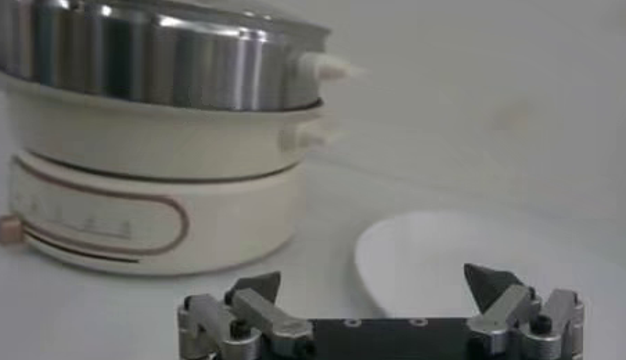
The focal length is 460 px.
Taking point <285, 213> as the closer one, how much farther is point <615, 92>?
182 millimeters
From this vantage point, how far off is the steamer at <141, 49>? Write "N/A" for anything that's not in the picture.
331 millimeters
